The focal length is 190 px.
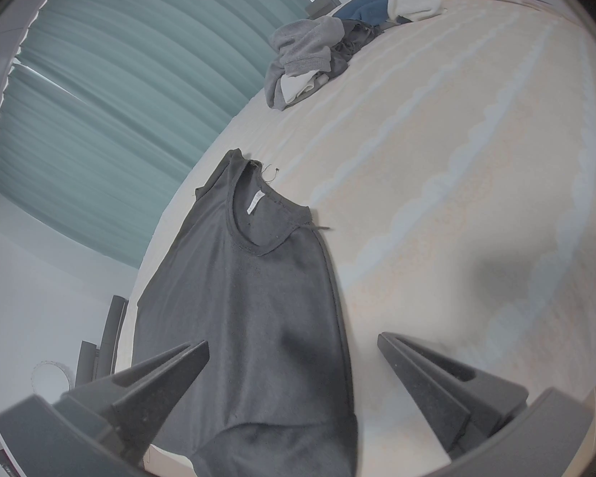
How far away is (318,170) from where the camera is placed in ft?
0.58

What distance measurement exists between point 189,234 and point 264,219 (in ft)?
0.84

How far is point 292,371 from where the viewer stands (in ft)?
0.32

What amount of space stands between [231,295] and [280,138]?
0.25 metres

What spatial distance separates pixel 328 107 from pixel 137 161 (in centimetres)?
181.0

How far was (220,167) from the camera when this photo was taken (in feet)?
1.20

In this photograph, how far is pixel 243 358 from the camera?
0.410 feet

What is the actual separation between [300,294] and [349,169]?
0.11m

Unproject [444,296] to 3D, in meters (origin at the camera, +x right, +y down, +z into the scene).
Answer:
(0.071, 0.027, 0.073)

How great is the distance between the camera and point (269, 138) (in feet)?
1.05

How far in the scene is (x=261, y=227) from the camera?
193 millimetres

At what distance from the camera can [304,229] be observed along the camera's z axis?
145mm

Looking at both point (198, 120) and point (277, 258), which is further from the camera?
point (198, 120)

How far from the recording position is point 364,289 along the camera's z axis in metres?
0.10

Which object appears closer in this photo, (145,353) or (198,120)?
(145,353)

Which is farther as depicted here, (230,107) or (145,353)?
(230,107)

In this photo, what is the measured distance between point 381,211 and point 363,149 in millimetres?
71

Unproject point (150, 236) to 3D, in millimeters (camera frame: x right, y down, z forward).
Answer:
(-1668, -37, 1752)

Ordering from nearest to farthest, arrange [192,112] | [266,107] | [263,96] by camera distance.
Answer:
[266,107]
[263,96]
[192,112]

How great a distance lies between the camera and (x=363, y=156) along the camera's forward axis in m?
0.15

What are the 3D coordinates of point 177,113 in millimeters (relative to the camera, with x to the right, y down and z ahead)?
(-913, -983, 1112)

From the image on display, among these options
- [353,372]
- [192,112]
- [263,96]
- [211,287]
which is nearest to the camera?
[353,372]

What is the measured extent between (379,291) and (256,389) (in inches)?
4.18
